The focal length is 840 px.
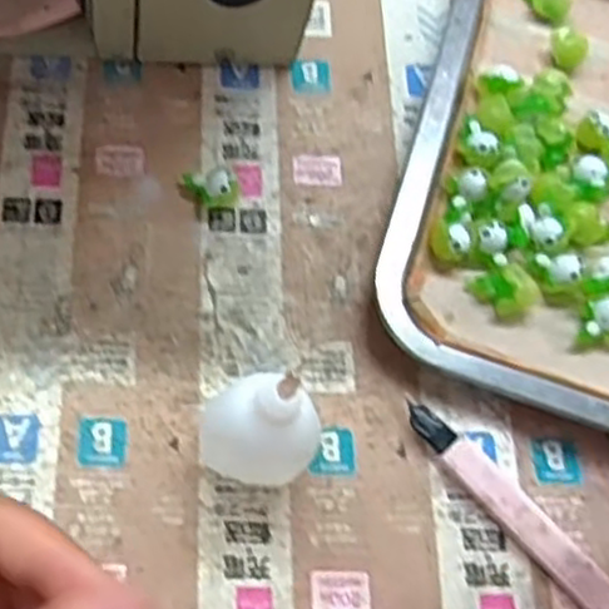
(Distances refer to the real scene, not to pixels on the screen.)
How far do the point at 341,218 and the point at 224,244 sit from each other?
0.190 ft

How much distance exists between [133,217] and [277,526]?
15.1cm

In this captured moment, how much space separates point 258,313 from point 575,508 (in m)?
0.153

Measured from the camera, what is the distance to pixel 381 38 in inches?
17.59

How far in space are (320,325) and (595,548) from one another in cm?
14.3

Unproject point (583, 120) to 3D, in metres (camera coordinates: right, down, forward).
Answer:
(0.132, -0.090, 0.435)

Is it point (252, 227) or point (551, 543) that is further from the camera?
point (252, 227)

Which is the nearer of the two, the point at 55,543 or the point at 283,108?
the point at 55,543

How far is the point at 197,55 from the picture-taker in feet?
1.360

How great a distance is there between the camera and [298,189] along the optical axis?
405 mm

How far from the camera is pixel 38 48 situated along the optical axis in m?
0.401

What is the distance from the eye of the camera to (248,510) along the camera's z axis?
345mm

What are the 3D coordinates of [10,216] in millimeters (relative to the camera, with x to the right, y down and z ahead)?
(-135, -40, 368)

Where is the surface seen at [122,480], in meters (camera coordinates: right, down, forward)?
(-0.075, 0.072, 0.337)

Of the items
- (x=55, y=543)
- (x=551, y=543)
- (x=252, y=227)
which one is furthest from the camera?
(x=252, y=227)

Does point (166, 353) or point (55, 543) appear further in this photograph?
point (166, 353)

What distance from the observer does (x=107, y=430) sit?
0.343 meters

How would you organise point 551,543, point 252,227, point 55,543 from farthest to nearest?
1. point 252,227
2. point 551,543
3. point 55,543

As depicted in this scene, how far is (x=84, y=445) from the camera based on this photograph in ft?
1.111

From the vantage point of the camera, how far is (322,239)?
15.69 inches

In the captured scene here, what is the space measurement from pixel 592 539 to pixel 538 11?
0.264 metres

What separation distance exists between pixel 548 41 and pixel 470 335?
0.168 m

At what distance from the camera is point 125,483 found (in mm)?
338
